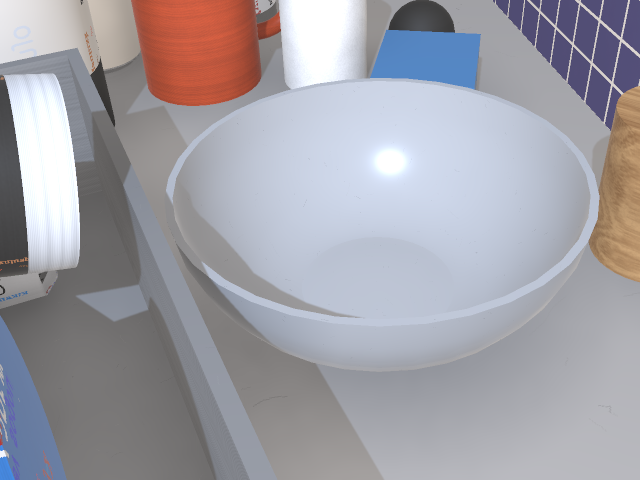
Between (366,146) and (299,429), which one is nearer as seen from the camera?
(299,429)

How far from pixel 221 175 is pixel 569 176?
13.9cm

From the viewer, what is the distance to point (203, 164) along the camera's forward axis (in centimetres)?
32.4

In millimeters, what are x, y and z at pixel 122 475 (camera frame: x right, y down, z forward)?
(-65, 77, 262)

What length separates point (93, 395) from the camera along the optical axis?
0.29m

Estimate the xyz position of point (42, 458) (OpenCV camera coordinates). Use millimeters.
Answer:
(-63, 50, 182)

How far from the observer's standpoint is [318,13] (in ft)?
1.42

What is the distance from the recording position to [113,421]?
0.919 feet

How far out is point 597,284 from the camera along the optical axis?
32.9 cm

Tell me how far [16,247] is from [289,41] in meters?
0.26

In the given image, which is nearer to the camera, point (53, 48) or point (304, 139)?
point (304, 139)

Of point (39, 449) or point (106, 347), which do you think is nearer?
point (39, 449)

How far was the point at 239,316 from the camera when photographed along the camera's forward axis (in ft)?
0.85

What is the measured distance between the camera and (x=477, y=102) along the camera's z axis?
34.3 cm

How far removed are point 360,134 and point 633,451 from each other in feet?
0.58

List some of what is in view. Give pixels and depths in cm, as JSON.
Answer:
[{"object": "bowl", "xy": [381, 220], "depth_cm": 36.0}]

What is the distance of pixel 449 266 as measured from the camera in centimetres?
33.5

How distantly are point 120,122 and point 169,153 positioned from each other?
0.158ft
